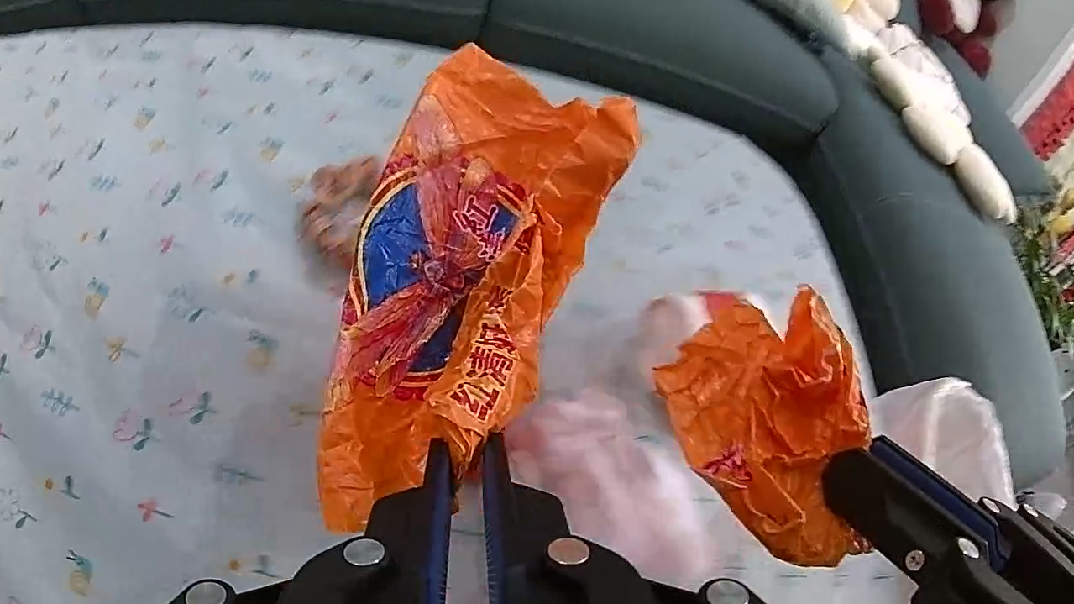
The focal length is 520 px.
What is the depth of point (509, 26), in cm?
69.1
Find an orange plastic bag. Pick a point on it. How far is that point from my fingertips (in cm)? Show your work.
Where the fingertips would meet: at (465, 453), depth ≈ 13.1 cm
Orange plastic bag: at (489, 194), depth ≈ 14.8 cm
Ahead = object depth - fingertip depth = 14.8 - 13.1 = 1.7 cm
Right of the fingertips ≈ 0.7 cm
Down from the fingertips ≈ -7.1 cm
Total distance = sqrt(ahead^2 + right^2 + down^2) = sqrt(1.7^2 + 0.7^2 + (-7.1)^2) = 7.3 cm
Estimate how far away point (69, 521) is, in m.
0.162
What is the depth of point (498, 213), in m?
0.146
